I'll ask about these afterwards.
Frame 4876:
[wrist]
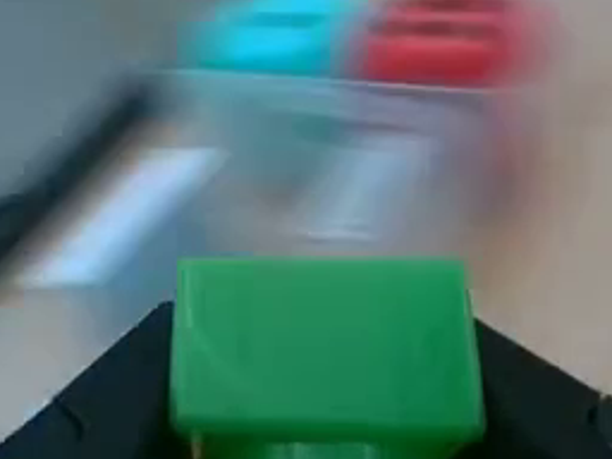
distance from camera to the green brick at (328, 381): 78 mm
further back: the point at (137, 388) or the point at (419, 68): The point at (419, 68)
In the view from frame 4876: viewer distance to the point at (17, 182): 442 mm
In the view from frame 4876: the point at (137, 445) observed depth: 67 mm
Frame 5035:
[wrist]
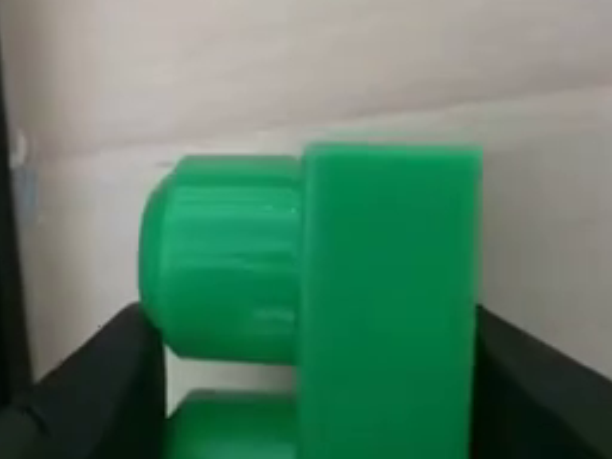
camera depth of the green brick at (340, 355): 85 mm
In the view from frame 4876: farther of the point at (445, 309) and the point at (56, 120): The point at (56, 120)
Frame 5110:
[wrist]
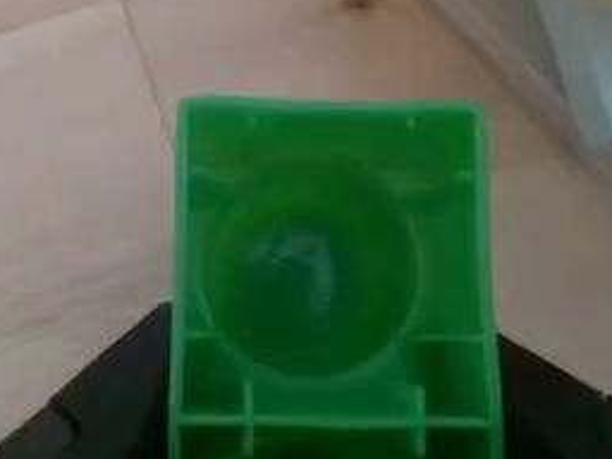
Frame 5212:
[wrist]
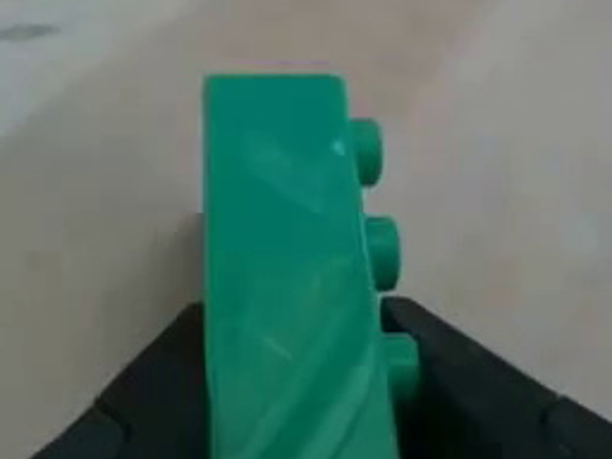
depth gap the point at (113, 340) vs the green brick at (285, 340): 29 mm
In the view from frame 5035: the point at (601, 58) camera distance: 106 mm
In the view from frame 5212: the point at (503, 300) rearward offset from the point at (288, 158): 41 mm
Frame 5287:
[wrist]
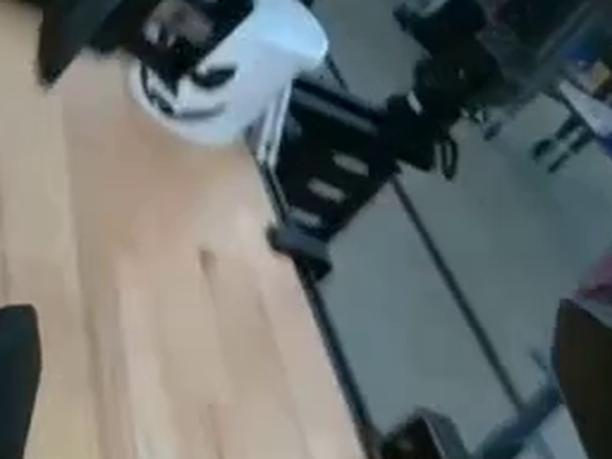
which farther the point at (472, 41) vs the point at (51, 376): The point at (472, 41)
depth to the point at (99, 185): 515 mm
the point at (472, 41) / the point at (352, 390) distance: 463 mm
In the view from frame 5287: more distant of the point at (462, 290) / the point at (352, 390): The point at (462, 290)
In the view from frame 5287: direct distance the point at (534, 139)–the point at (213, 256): 4385 mm
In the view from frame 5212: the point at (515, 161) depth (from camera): 160 mm
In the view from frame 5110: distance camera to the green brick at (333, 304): 91 mm
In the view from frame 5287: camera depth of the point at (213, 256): 539 mm
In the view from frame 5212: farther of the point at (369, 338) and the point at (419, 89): The point at (419, 89)
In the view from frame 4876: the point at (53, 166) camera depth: 447 mm
